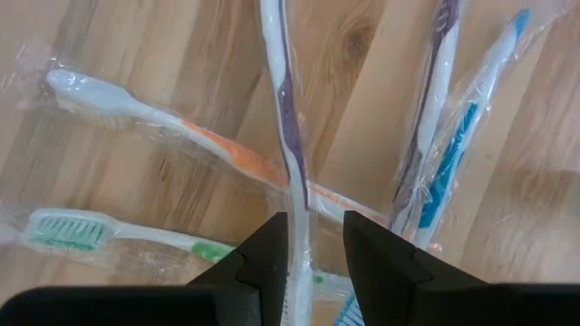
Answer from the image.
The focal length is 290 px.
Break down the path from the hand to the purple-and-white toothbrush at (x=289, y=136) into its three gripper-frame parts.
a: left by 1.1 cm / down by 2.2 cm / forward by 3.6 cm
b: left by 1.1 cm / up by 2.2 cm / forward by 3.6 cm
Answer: b
